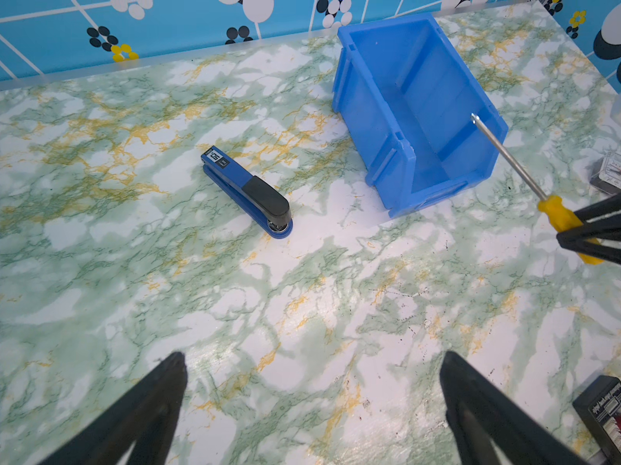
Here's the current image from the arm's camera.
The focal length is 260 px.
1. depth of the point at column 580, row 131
roughly 49 centimetres
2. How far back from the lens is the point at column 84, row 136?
roughly 36 centimetres
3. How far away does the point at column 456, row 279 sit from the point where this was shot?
roughly 37 centimetres
